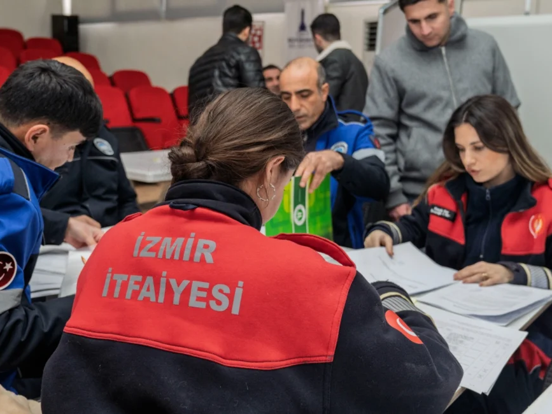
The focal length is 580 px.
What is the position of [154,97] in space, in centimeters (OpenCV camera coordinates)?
(-117, -106, 562)

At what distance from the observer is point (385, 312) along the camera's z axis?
867 millimetres

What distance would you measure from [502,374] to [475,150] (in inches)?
27.2

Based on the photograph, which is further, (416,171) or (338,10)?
(338,10)

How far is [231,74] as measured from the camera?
366 cm

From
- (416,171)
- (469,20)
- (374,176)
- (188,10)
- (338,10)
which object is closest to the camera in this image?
(374,176)

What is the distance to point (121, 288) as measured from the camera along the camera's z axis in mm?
784

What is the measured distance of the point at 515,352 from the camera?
1.27 meters

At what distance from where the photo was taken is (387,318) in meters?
0.84

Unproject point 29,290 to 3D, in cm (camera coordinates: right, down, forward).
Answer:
(-56, 19, 132)

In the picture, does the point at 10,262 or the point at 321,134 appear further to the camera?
the point at 321,134

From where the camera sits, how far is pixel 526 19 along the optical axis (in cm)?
268

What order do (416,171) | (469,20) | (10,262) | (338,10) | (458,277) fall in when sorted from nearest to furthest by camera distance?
(10,262) → (458,277) → (416,171) → (469,20) → (338,10)

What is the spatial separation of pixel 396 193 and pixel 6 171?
5.18 ft

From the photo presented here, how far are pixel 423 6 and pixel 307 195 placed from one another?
3.50ft

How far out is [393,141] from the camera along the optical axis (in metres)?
2.45

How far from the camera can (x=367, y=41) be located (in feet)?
19.6

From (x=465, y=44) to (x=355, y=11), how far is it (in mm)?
3865

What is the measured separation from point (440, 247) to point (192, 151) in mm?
1178

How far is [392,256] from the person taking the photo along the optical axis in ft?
5.69

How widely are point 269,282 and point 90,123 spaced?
0.82m

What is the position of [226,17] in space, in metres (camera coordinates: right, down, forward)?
(-0.33, -1.24, 3.83)

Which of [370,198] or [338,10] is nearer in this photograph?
[370,198]
